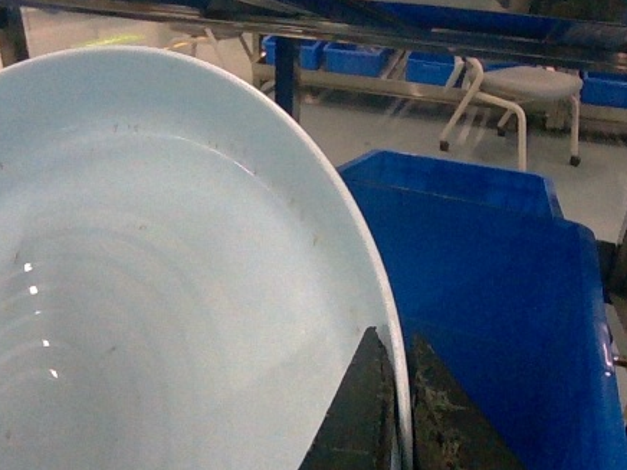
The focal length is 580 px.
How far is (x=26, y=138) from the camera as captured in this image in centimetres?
14.6

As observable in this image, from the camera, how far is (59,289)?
0.141 m

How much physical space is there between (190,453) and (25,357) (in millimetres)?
51

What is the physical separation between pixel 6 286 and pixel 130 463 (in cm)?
5.7

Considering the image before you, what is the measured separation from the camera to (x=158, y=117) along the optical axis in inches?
5.34

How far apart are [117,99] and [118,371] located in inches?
2.47

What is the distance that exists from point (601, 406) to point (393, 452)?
282mm

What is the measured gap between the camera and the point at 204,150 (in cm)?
13.1

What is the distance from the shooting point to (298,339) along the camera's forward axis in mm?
113

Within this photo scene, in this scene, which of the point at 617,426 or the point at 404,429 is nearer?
the point at 404,429

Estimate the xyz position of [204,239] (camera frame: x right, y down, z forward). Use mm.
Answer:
(-24, 1, 129)

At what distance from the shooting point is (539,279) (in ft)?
2.031

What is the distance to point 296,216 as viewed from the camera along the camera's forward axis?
0.115m

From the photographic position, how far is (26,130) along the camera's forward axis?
145 millimetres

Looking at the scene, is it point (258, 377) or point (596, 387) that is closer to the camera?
point (258, 377)

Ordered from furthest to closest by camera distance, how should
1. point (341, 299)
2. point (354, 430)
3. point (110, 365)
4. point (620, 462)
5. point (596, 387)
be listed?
point (596, 387), point (620, 462), point (110, 365), point (341, 299), point (354, 430)

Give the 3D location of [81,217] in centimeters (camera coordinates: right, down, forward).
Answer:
(-5.7, -0.4, 14.3)
